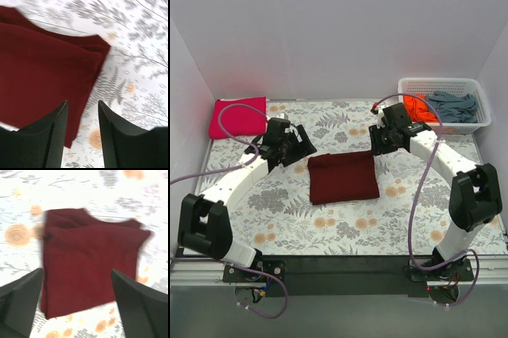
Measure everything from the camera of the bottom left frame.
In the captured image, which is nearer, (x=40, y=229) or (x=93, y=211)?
(x=40, y=229)

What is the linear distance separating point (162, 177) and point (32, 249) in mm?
395

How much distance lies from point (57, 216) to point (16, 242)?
85mm

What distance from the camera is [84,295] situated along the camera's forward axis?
0.299 meters

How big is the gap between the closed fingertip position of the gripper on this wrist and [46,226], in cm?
12.6

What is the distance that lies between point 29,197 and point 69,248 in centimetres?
10.9

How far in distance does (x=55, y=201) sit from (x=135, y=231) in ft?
0.633

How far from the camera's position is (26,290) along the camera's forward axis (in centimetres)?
9.9

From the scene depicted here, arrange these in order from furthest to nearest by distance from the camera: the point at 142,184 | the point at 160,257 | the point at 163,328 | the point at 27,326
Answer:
the point at 160,257 → the point at 142,184 → the point at 27,326 → the point at 163,328

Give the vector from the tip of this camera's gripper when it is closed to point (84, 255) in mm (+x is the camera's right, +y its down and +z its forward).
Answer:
(10, -16, 126)

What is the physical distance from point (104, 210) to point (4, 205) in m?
0.198

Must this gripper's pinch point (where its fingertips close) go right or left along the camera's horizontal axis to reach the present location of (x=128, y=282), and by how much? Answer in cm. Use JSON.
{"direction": "right", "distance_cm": 4.2}

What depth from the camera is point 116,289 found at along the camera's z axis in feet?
0.415

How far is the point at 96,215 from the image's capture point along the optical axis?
0.299 meters

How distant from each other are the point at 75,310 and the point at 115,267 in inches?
5.45

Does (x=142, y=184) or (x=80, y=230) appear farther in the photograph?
(x=142, y=184)

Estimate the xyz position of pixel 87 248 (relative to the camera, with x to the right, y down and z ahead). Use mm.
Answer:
(8, -11, 269)

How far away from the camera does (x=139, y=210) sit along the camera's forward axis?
14.45 inches

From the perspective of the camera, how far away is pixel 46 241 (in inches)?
9.56

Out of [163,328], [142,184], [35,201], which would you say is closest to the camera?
[163,328]

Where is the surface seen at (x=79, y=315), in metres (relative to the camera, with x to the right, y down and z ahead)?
(-0.012, 0.151, 0.335)

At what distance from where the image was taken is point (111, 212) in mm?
319

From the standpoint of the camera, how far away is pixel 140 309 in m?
0.080

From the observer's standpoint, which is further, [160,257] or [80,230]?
[160,257]

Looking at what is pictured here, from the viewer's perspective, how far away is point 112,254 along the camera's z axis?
326 mm

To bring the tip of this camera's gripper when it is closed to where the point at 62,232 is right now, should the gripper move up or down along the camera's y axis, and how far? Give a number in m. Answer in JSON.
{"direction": "up", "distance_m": 0.057}

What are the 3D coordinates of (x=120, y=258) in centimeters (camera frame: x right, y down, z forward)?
(9.0, 1.3, 34.5)
